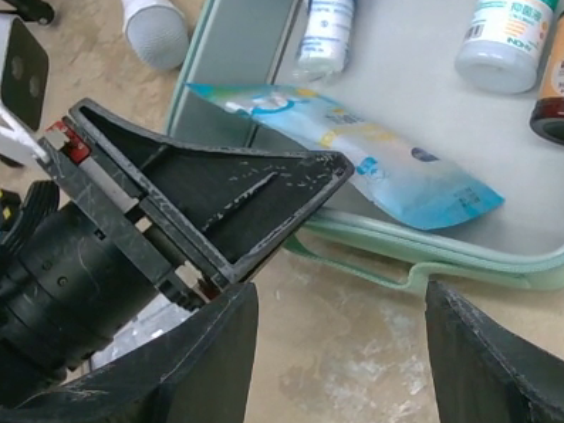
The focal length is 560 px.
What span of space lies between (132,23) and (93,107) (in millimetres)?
228

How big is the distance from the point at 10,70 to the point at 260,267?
13.4cm

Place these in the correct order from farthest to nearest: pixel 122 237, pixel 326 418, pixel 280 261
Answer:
pixel 280 261, pixel 326 418, pixel 122 237

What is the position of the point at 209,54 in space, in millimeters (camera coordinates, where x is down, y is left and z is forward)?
(-98, 44, 358)

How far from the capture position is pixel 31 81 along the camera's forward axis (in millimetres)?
268

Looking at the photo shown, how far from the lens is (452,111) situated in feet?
1.100

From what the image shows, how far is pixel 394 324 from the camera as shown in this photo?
332 mm

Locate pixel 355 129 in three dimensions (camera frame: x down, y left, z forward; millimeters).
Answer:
(-44, -40, 300)

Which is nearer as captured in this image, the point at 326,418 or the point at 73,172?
the point at 73,172

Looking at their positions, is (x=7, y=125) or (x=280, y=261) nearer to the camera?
(x=7, y=125)

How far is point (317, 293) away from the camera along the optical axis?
36.3 centimetres

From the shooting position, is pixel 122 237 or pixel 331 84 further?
pixel 331 84

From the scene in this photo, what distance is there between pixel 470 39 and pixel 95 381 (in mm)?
277

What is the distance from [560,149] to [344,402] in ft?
0.640

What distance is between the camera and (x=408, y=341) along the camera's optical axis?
32.5 cm

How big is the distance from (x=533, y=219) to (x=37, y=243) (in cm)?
24.5

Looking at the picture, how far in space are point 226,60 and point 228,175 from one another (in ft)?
0.453

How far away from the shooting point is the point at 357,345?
0.340m

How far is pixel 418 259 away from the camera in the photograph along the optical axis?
0.890 ft

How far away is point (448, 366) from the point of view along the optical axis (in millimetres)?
114

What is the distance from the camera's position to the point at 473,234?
12.23 inches

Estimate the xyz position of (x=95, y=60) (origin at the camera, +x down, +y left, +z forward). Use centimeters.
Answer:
(-13.8, 16.9, 53.5)

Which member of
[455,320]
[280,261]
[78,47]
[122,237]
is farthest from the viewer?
[78,47]
